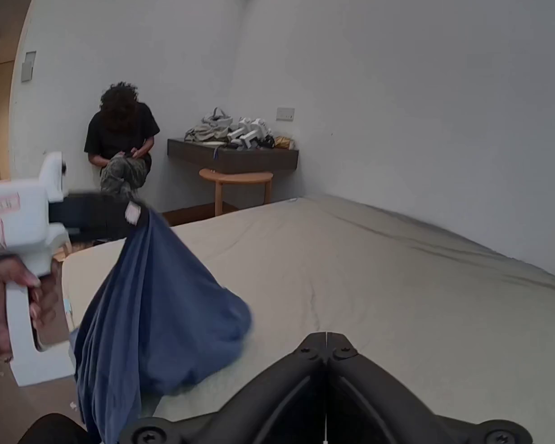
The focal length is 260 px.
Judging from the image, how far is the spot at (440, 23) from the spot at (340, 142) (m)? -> 0.957 meters
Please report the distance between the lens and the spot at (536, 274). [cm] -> 72.4 centimeters
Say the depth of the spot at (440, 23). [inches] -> 35.2 inches
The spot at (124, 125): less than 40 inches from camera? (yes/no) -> No
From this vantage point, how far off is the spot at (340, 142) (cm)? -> 151.7 centimeters
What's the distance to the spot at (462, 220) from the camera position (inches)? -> 42.1 inches
